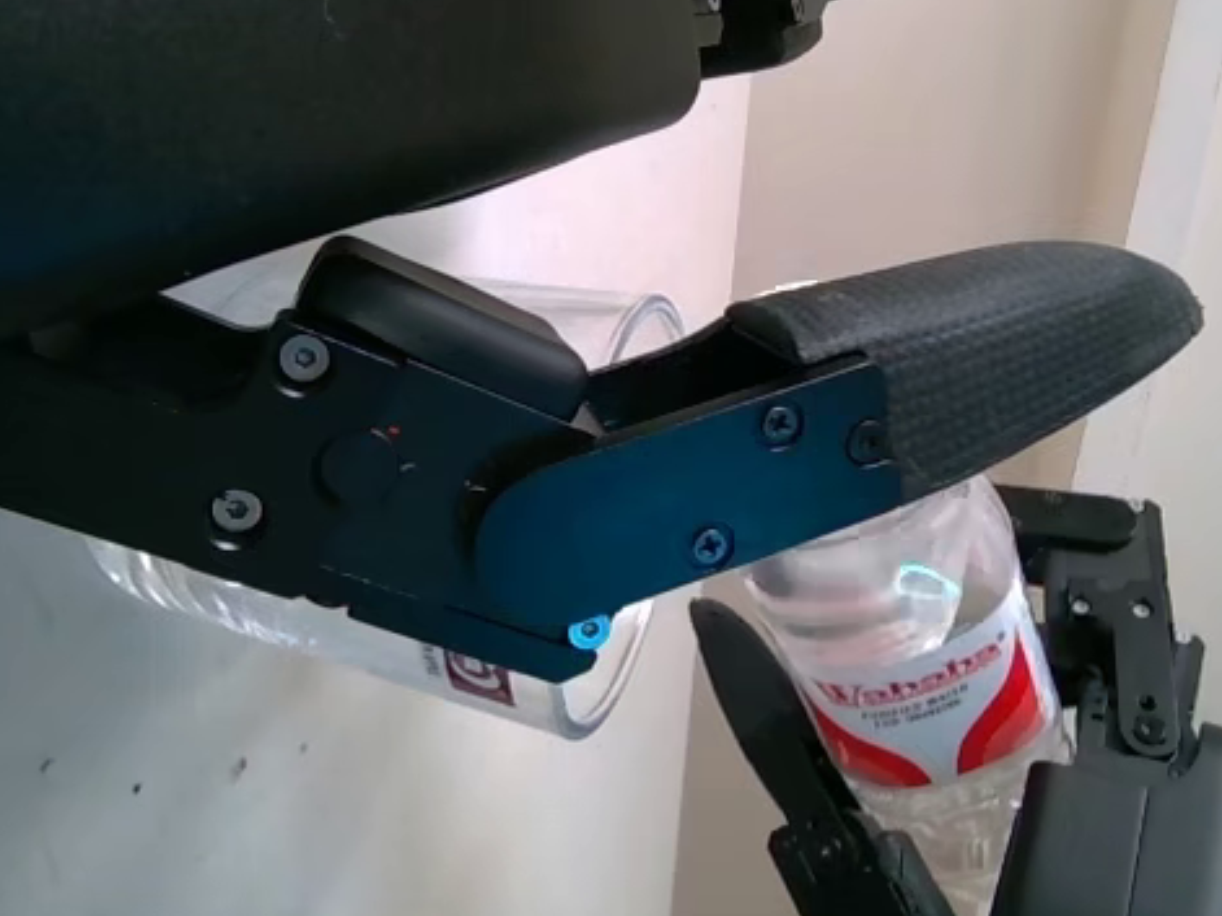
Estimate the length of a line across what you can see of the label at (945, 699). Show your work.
Real size ≈ 4.5 cm
Opposite edges: (829, 743), (1043, 664)
Size in pixels = √((1043 − 829)² + (743 − 664)²) = 228 px
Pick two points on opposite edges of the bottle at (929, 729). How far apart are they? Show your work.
Real size ≈ 4.7 cm
Opposite edges: (840, 769), (1049, 676)
Size in pixels = √((1049 − 840)² + (769 − 676)²) = 229 px
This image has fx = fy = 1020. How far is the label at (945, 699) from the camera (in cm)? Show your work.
Distance from the camera = focal length × real size ÷ size in pixels = 1020 × 4.5 ÷ 228 = 20.1 cm
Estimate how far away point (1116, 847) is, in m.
0.170
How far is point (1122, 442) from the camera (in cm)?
54.8
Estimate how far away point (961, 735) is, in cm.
19.5
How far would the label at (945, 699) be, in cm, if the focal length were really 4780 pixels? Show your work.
Distance from the camera = focal length × real size ÷ size in pixels = 4780 × 4.5 ÷ 228 = 94.3 cm
